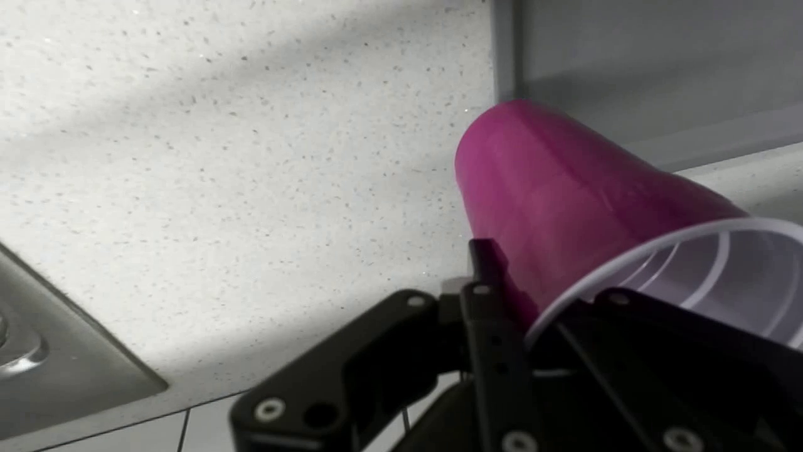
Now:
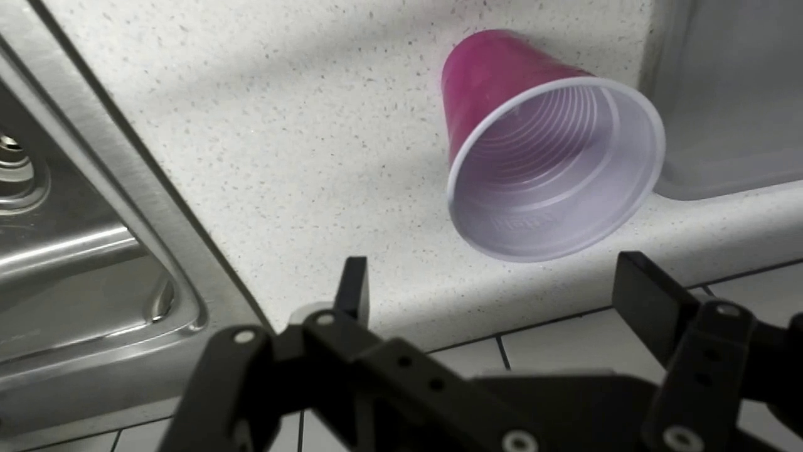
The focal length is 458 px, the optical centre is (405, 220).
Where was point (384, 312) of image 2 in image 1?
[256, 329]
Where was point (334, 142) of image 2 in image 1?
[132, 145]
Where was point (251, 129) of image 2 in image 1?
[22, 133]
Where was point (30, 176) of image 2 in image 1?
out of view
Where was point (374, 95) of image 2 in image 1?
[163, 87]
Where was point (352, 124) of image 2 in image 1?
[147, 123]
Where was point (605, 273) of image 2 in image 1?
hidden
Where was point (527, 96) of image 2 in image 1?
moved
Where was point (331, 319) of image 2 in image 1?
on the gripper
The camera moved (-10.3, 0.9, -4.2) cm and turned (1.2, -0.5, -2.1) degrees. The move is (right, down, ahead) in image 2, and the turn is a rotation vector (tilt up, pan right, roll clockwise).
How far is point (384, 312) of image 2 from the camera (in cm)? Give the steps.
Same point in image 1: (256, 329)
Lens distortion: small
Corrected for the turn = (256, 329) rotated by (-1.2, 0.5, 2.1) degrees = (256, 333)
Disparity in x = 256 − 384 = -128 px
Pixels from centre = 256 − 405 = -149 px
Depth = (focal length × move right − pixels from centre × move ahead) / disparity = (458 × (-10.3) − (-149) × (-4.2)) / (-128) = (-4717.4 − 625.8) / (-128) = -5343.2 / (-128) = 41.7 cm
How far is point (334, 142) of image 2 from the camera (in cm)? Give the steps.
Same point in image 1: (132, 145)
Lens distortion: small
Corrected for the turn = (132, 145) rotated by (-1.2, 0.5, 2.1) degrees = (141, 145)
Disparity in x = 141 − 334 = -193 px
Pixels from centre = 141 − 405 = -264 px
Depth = (focal length × move right − pixels from centre × move ahead) / disparity = (458 × (-10.3) − (-264) × (-4.2)) / (-193) = (-4717.4 − 1108.8) / (-193) = -5826.2 / (-193) = 30.2 cm
